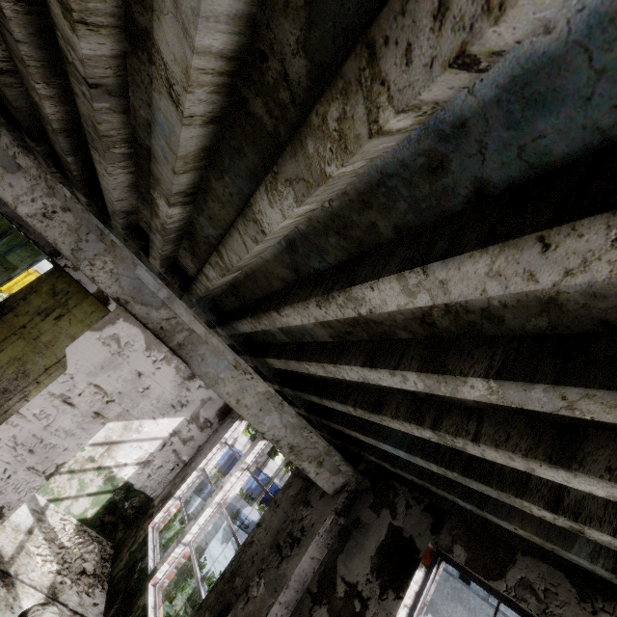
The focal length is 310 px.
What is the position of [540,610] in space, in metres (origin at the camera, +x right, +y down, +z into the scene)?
(1.55, 2.03, 2.07)

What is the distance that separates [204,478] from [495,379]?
25.2m

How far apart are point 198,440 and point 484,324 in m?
9.17

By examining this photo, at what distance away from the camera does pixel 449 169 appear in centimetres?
85

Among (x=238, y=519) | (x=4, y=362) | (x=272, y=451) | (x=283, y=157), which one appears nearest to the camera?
(x=283, y=157)

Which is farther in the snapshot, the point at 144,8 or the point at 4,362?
the point at 4,362

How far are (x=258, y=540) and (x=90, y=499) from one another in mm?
5690

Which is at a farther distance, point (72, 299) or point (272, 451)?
point (272, 451)

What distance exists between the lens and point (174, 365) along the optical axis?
2.96m

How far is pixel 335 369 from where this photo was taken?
2.10m

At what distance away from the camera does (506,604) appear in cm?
229

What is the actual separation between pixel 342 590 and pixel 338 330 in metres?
2.84

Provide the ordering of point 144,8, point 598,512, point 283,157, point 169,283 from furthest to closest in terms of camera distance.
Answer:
point 169,283
point 598,512
point 144,8
point 283,157

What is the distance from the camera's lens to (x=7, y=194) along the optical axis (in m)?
2.62

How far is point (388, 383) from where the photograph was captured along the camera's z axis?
1.71 m

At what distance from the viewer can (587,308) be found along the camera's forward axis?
0.88 meters

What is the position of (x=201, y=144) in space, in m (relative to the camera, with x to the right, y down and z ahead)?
(-0.48, -0.74, 1.39)

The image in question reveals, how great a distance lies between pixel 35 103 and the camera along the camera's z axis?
2.11 meters

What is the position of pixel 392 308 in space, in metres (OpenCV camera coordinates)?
(0.32, 0.00, 1.18)

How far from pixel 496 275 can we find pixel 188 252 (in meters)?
2.67

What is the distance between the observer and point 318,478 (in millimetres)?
3637

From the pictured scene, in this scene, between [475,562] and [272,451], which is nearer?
[475,562]

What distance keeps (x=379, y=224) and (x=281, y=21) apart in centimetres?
66
